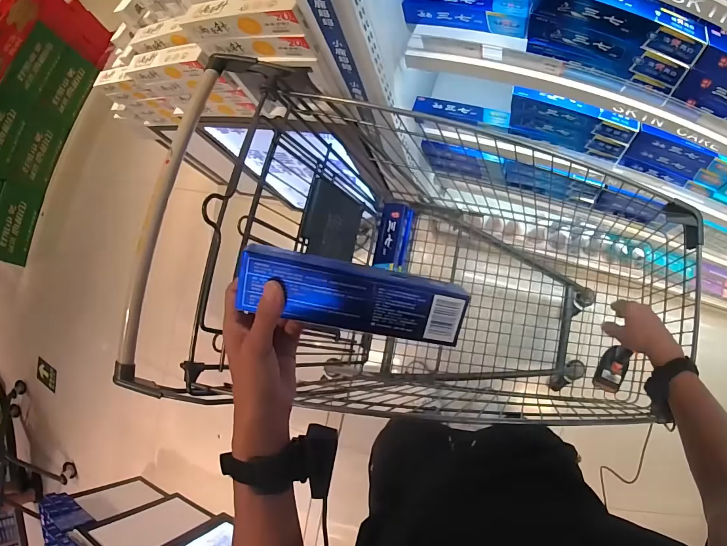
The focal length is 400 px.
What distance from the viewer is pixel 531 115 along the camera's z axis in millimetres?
635

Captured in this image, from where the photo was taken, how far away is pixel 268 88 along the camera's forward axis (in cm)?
57.0

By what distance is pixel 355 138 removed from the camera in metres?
0.75

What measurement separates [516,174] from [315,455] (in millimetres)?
793

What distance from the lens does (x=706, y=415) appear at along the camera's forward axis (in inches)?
10.98

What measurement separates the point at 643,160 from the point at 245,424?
78.0 centimetres

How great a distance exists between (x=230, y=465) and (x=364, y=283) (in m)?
0.20

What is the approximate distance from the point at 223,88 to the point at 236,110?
9.7cm

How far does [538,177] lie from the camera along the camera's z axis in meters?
0.86

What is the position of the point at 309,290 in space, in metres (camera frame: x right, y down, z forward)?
(-0.045, 0.014, 0.335)

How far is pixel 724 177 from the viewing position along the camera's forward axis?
20.47 inches

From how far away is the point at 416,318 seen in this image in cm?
34.2

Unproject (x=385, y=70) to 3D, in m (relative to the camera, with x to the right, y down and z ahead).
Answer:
(0.021, -0.323, 0.587)

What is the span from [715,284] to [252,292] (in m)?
1.38

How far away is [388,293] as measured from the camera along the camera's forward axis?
0.34 metres

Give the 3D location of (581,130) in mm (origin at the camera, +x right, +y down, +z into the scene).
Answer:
(372, -264, 609)

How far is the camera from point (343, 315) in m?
0.34
